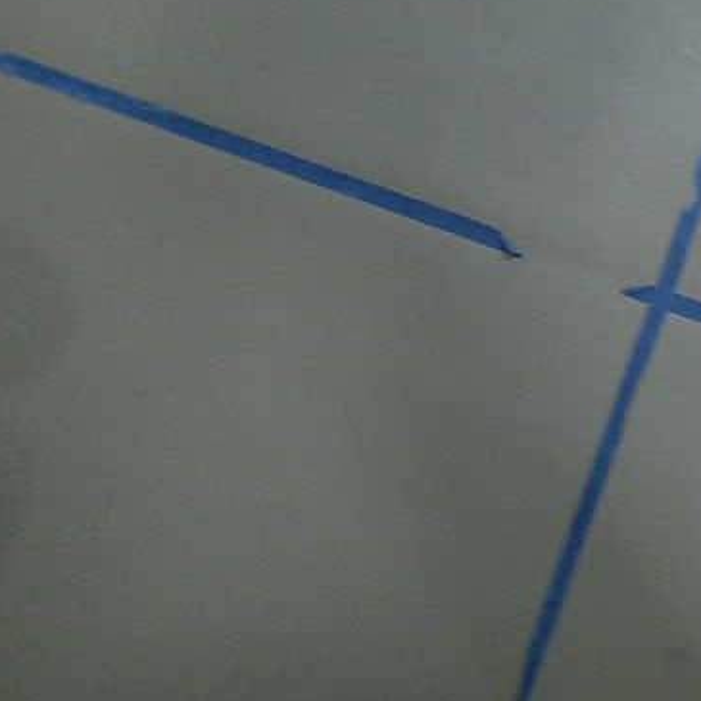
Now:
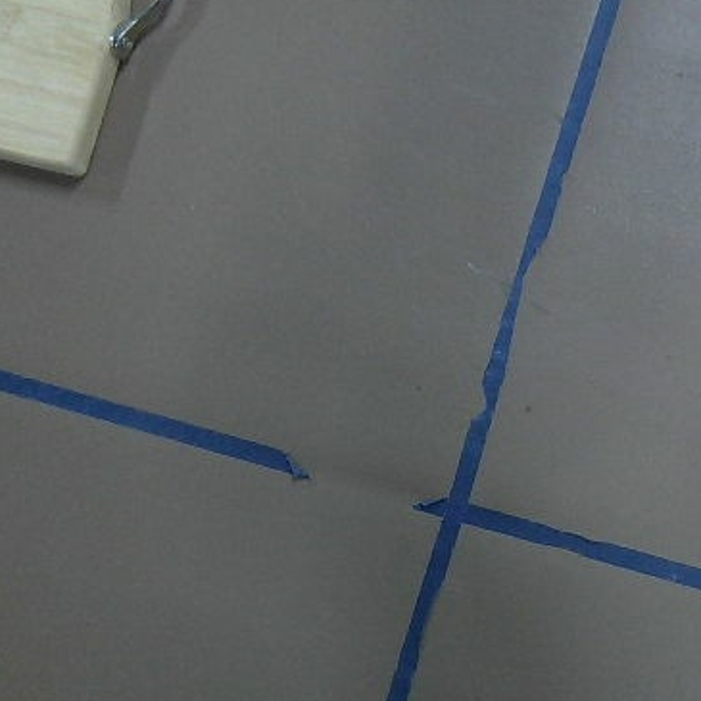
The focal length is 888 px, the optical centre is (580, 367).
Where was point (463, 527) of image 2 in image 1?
[668, 315]
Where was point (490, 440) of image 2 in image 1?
[700, 232]
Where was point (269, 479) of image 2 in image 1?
[482, 255]
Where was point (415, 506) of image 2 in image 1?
[623, 291]
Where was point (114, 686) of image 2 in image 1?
[329, 444]
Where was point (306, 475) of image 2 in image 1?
[518, 254]
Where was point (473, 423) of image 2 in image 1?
[683, 213]
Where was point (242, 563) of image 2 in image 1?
[454, 336]
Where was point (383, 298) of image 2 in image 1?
[600, 79]
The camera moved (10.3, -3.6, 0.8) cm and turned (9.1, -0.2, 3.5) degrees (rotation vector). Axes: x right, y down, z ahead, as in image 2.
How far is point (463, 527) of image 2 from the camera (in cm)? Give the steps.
Same point in image 1: (668, 315)
Lens distortion: small
Without the rotation = (668, 315) rotated by (-9.1, 0.2, -3.5) degrees = (672, 451)
Parallax in x = 672 - 463 = 209 px
Pixels from centre = 672 - 580 = 92 px
Depth = (focal length * move right - pixels from centre * move ahead) / parallax = (888 * 10.3 - 92 * 0.8) / 209 = (9146.4 - 73.6) / 209 = 9072.8 / 209 = 43.4 cm
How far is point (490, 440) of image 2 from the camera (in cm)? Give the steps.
Same point in image 1: (700, 232)
Lens distortion: small
Without the rotation = (700, 232) rotated by (-9.1, 0.2, -3.5) degrees = (698, 367)
Parallax in x = 698 - 490 = 208 px
Pixels from centre = 698 - 580 = 118 px
Depth = (focal length * move right - pixels from centre * move ahead) / parallax = (888 * 10.3 - 118 * 0.8) / 208 = (9146.4 - 94.4) / 208 = 9052 / 208 = 43.5 cm
